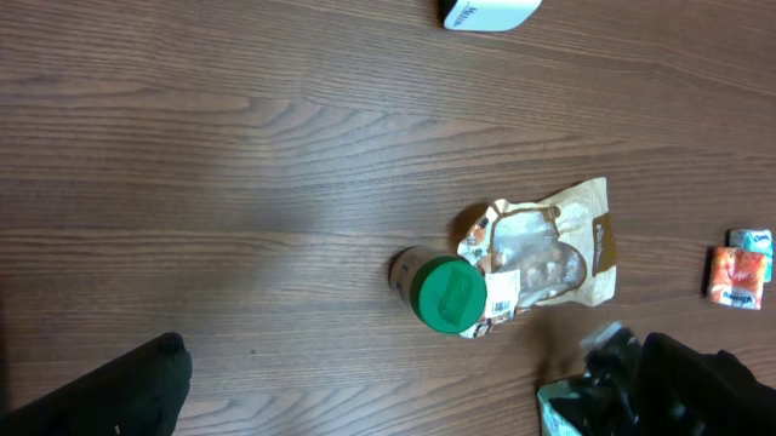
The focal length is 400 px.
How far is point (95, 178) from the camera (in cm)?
32.6
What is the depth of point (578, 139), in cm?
46.7
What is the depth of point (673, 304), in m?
0.536
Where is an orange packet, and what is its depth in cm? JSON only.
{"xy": [740, 265], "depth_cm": 52.9}
